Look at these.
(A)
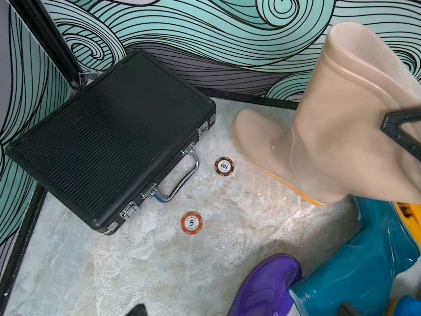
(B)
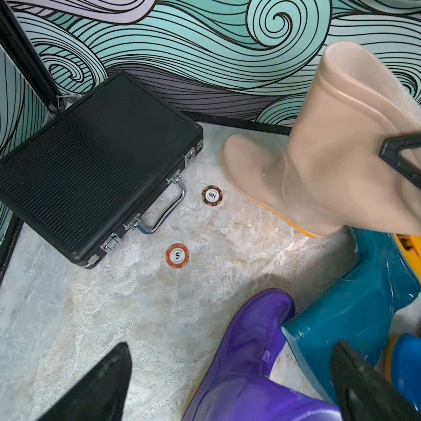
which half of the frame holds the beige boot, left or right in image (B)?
right
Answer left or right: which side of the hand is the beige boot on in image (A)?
right
